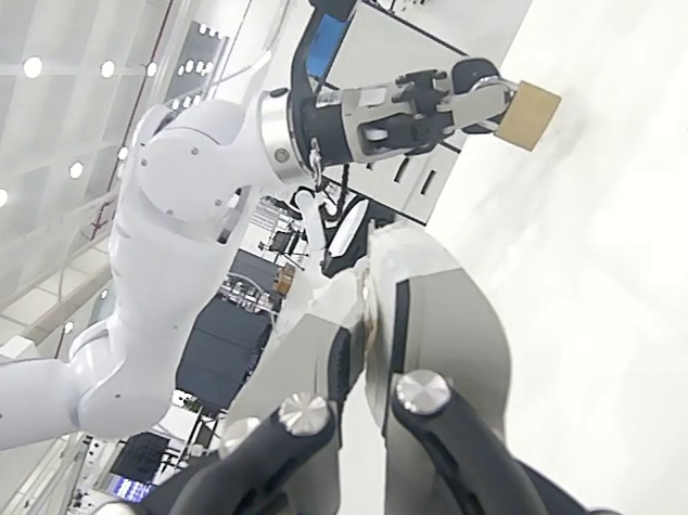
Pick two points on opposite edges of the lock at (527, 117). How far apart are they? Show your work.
Actual span ≈ 4.4 cm
Endpoints: (514, 145), (541, 89)
Span in the image = sqrt((541 - 514)^2 + (145 - 89)^2) = 62 px
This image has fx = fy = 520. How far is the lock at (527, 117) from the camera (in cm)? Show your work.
Depth = focal length * actual span / span in the image = 520 * 4.4 / 62 = 36.9 cm
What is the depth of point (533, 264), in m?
0.354
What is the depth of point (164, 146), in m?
0.388
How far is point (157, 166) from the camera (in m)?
0.391
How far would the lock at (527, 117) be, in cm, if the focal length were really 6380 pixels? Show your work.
Depth = focal length * actual span / span in the image = 6380 * 4.4 / 62 = 452.8 cm
